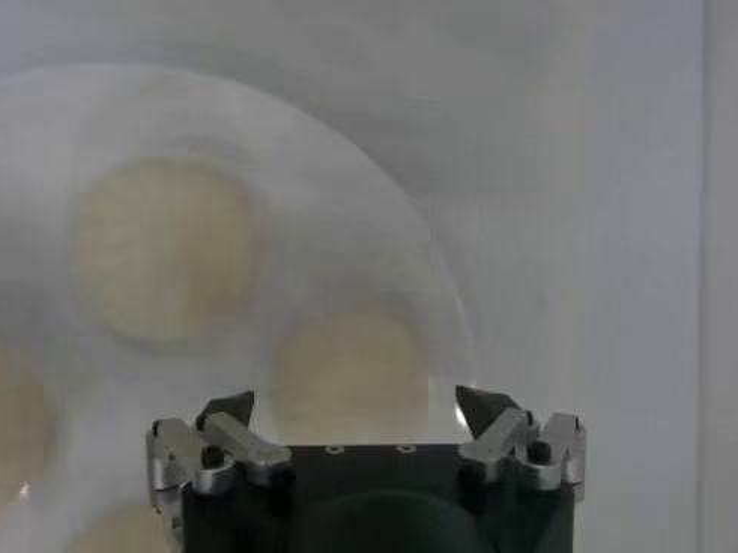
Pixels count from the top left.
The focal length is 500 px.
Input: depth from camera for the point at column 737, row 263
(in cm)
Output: 36.5 cm
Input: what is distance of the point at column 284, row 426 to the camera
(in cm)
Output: 24.4 cm
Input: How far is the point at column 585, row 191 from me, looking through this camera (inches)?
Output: 13.1 in
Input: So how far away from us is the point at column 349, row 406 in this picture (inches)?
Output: 10.1 in
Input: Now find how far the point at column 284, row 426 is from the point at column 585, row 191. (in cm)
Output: 24.1 cm
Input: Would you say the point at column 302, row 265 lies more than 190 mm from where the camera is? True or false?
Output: true
